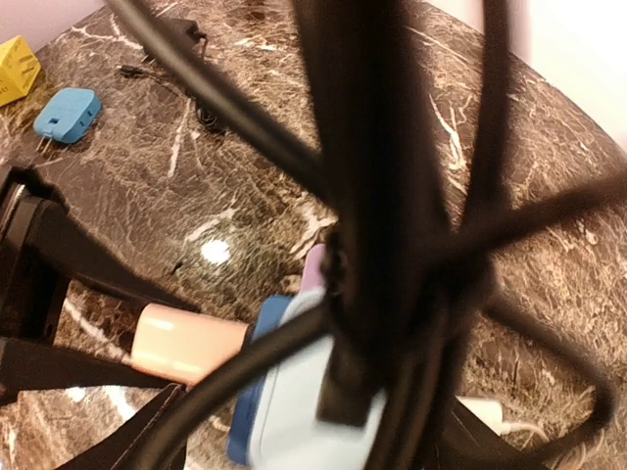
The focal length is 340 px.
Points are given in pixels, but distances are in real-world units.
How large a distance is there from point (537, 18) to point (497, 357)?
1.250ft

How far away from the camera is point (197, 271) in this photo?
0.21 metres

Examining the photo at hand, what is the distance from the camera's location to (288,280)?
0.21 m

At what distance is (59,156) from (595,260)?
483 mm

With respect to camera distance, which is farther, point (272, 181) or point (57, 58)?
point (57, 58)

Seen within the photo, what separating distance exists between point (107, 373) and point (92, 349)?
0.355ft

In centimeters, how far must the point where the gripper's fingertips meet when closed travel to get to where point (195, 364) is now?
4.4

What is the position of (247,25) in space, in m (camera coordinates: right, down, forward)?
(-0.061, -0.226, 0.309)

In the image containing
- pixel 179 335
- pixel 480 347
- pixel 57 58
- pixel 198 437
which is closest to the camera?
pixel 179 335

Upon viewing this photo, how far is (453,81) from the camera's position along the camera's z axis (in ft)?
0.92

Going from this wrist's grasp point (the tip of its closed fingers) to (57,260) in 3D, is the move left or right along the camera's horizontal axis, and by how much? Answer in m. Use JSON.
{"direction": "left", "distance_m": 0.092}

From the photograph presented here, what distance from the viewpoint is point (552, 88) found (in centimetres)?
28.9

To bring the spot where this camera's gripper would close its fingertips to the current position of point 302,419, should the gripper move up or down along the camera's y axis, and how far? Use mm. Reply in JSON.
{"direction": "up", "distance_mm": 17}

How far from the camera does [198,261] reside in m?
0.21

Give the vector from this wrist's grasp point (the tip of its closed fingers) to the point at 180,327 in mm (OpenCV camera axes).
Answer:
(-46, -18, 23)

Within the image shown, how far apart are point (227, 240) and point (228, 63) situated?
18.1 cm

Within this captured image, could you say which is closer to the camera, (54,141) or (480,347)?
(480,347)

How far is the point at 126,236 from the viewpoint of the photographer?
0.22 meters

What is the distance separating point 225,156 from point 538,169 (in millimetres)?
264

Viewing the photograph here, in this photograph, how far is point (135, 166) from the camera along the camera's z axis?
0.24 m

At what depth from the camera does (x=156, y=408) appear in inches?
2.94

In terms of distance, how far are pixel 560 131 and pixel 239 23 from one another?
36.0 centimetres

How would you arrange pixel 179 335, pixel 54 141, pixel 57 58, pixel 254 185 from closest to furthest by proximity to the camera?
pixel 179 335
pixel 254 185
pixel 54 141
pixel 57 58

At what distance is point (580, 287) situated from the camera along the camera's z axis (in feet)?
0.66

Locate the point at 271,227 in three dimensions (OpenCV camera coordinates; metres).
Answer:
(-0.021, -0.006, 0.219)

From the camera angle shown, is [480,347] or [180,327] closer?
[180,327]

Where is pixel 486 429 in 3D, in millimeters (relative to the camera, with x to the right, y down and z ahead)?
(44, 47, 64)
